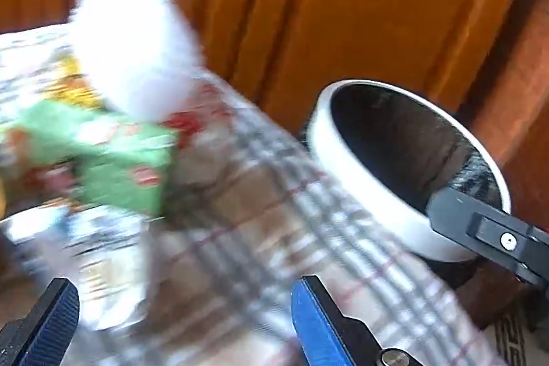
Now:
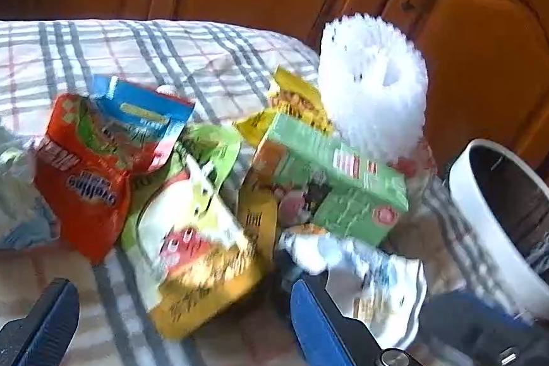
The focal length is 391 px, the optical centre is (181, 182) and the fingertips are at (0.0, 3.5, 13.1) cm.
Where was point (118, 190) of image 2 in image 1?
out of view
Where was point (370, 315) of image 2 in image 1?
[102, 283]
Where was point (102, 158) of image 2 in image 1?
out of view
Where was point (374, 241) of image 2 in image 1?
[138, 205]
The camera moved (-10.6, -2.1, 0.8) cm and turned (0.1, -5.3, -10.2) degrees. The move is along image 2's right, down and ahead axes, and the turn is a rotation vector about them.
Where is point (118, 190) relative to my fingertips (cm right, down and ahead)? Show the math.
In image 1: out of view, so can't triangulate
Estimated depth ≈ 17.8 cm
Right of the camera = (x − centre x) × depth / focal length = (118 − 181) × 17.8 / 391 = -2.9 cm
Down from the camera = (y − centre y) × depth / focal length = (190 − 182) × 17.8 / 391 = 0.4 cm
From the fingertips = (right, down, depth) − fingertips = (-2.9, 0.4, 17.8) − (0.0, 3.5, 13.1) = (-2.9, -3.1, 4.7) cm
Is that point where the fingertips would close? no
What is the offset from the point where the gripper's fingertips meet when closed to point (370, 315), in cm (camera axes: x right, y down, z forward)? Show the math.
In image 1: (102, 283)
Lens distortion: too large to triangulate
Estimated depth ≈ 14.5 cm
Right of the camera ≈ 8.0 cm
Down from the camera ≈ 5.6 cm
From the fingertips = (right, down, depth) − fingertips = (8.0, 5.6, 14.5) − (0.0, 3.5, 13.1) = (8.0, 2.1, 1.4) cm
Is that point where the fingertips would close? no
